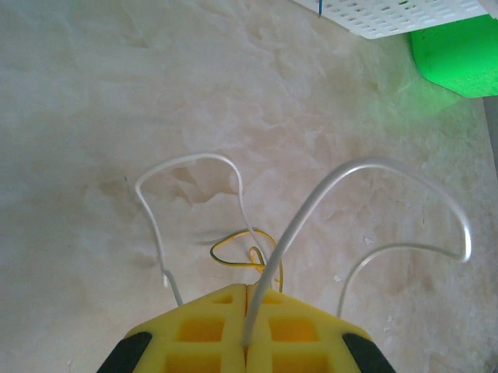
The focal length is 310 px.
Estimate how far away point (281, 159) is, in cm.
20.6
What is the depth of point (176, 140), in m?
0.161
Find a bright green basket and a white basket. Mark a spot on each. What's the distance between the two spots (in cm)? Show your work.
Bright green basket: at (455, 54), depth ≈ 32.2 cm
White basket: at (369, 19), depth ≈ 24.4 cm
Offset in the image plane ≈ 12.5 cm
Depth offset = 32.2 - 24.4 = 7.8 cm
Total distance = √(offset in the image plane² + depth offset²) = √(12.5² + 7.8²) = 14.7 cm
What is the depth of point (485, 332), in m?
0.399
